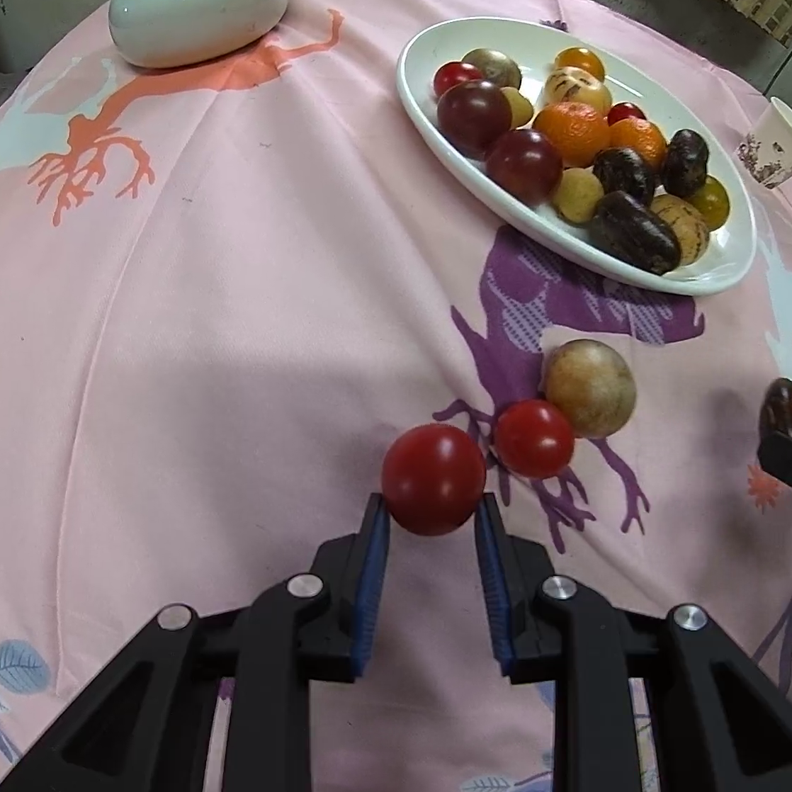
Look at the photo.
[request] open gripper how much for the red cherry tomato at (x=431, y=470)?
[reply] 1.1 in
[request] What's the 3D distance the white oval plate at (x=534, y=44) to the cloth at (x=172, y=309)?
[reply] My estimate is 12.4 in.
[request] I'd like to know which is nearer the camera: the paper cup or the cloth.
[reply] The nearer one is the cloth.
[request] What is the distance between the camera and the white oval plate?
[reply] It's roughly 9.8 in from the lens.
